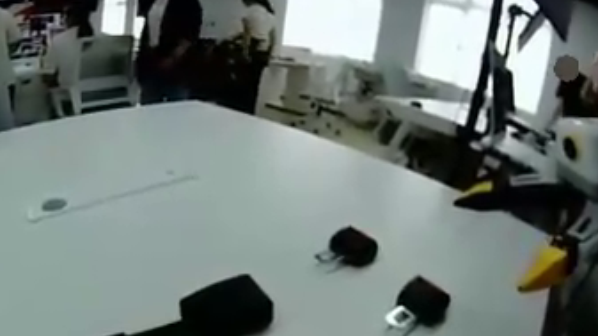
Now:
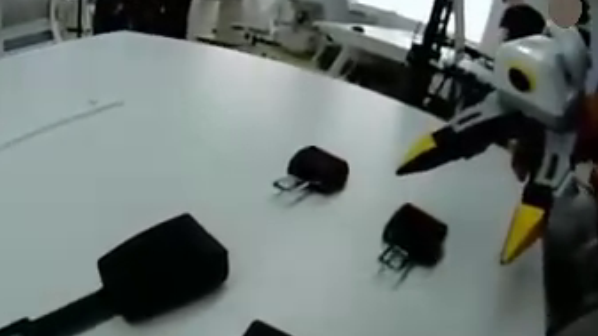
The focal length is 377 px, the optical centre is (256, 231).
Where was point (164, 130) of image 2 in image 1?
[232, 205]
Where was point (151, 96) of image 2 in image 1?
[222, 172]
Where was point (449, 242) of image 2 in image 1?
[450, 309]
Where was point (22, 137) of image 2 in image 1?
[113, 197]
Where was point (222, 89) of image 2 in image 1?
[283, 170]
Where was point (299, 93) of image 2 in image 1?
[348, 177]
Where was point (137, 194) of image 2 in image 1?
[209, 256]
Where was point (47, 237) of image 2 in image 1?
[138, 280]
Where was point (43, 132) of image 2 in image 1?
[131, 195]
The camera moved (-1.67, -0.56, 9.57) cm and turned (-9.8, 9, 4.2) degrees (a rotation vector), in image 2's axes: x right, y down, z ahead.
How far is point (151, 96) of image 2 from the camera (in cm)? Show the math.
In image 1: (222, 172)
Lens distortion: too large to triangulate
Depth by eye ~ 50.8 cm
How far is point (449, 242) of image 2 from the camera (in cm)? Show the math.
In image 1: (450, 309)
Lens distortion: too large to triangulate
Depth by eye ~ 31.7 cm
